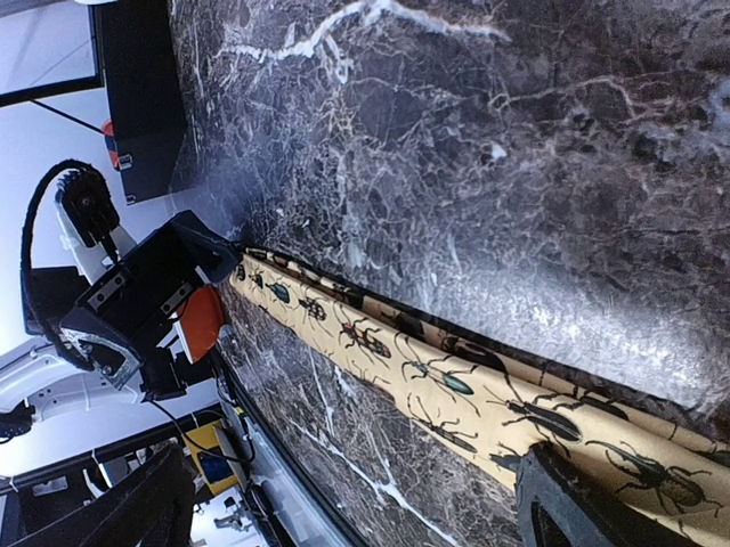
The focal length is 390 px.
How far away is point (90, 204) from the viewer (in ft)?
0.756

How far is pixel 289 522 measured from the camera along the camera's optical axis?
619 mm

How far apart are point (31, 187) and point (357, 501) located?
78.5 centimetres

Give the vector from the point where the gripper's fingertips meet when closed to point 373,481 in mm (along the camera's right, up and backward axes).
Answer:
(11, -70, -115)

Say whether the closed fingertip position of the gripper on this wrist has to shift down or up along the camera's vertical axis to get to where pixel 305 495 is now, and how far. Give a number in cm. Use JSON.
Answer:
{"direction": "down", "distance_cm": 19.5}

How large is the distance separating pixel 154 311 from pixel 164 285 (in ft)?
0.086

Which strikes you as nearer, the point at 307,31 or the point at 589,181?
the point at 589,181

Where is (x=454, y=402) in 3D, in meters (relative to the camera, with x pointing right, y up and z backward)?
(0.029, -0.038, -0.108)

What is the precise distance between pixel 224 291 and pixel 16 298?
544 millimetres

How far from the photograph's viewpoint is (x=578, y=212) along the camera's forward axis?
70mm

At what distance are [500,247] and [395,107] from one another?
0.165ft

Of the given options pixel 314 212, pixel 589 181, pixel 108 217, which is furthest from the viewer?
pixel 108 217

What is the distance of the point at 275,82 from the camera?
0.164 metres

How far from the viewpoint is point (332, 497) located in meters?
0.300

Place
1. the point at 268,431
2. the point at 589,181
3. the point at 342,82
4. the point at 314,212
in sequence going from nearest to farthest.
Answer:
the point at 589,181 → the point at 342,82 → the point at 314,212 → the point at 268,431

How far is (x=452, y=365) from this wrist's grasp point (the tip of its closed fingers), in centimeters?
3.9

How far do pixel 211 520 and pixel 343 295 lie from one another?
382.4 centimetres

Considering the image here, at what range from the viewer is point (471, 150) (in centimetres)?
8.9

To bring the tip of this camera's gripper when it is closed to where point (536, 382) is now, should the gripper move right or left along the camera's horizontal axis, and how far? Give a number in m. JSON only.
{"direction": "right", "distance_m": 0.045}

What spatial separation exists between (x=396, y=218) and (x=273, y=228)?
0.112 meters

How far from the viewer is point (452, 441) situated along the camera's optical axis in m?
0.117

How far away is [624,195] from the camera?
0.198 feet

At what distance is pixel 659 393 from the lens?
6.1 centimetres

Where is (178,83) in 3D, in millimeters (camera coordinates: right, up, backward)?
(-181, 197, -343)

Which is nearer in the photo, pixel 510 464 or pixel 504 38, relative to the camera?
pixel 504 38

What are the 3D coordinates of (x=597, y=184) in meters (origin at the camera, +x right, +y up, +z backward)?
(0.047, 0.018, -0.065)
